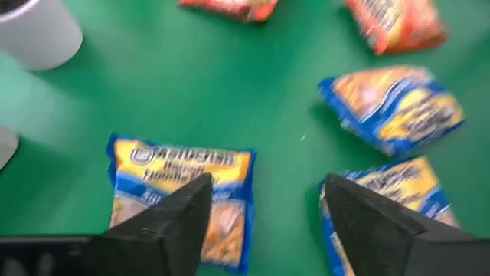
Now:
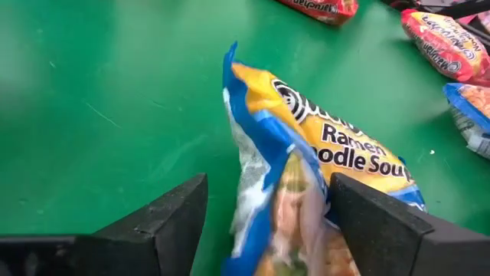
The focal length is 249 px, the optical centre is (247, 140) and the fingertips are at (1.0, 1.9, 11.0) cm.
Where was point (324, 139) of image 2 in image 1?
[164, 168]
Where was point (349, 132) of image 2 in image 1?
[181, 160]
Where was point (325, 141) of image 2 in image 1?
[165, 169]
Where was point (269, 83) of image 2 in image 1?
[129, 152]
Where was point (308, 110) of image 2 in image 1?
[155, 156]
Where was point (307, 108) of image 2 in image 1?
[154, 156]
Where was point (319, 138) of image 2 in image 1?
[161, 169]
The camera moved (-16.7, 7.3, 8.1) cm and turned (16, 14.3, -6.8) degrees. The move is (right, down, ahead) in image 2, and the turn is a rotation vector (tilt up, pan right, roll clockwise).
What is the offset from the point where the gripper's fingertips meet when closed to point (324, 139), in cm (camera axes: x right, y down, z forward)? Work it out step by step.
Same point in image 1: (164, 168)
Lens distortion: small
Without the rotation = (164, 168) rotated by (-16, -14.3, 6.8) degrees = (69, 235)
Parallax in x = 69 − 324 = -255 px
Pixels from centre = 69 − 247 = -178 px
Depth = (focal length × move right − pixels from centre × move ahead) / parallax = (249 × (-16.7) − (-178) × 8.1) / (-255) = (-4158.3 − (-1441.8)) / (-255) = -2716.5 / (-255) = 10.7 cm
Right of the camera = (x − centre x) × depth / focal length = (324 − 247) × 10.7 / 249 = 3.3 cm
Down from the camera = (y − centre y) × depth / focal length = (139 − 140) × 10.7 / 249 = 0.0 cm
Offset = (right, down, depth) − fingertips = (3.3, 0.0, 10.7) − (1.0, 1.9, 11.0) = (2.3, -1.9, -0.3) cm
Between the fingers? no
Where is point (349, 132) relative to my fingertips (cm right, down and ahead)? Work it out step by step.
Same point in image 1: (181, 160)
Lens distortion: small
Without the rotation = (181, 160) rotated by (-16, -14.3, 6.8) degrees = (94, 226)
Parallax in x = 94 − 349 = -255 px
Pixels from centre = 94 − 247 = -153 px
Depth = (focal length × move right − pixels from centre × move ahead) / parallax = (249 × (-16.7) − (-153) × 8.1) / (-255) = (-4158.3 − (-1239.3)) / (-255) = -2919 / (-255) = 11.4 cm
Right of the camera = (x − centre x) × depth / focal length = (349 − 247) × 11.4 / 249 = 4.7 cm
Down from the camera = (y − centre y) × depth / focal length = (132 − 140) × 11.4 / 249 = -0.4 cm
Offset = (right, down, depth) − fingertips = (4.7, -0.4, 11.4) − (1.0, 1.9, 11.0) = (3.7, -2.3, 0.4) cm
Between the fingers? no
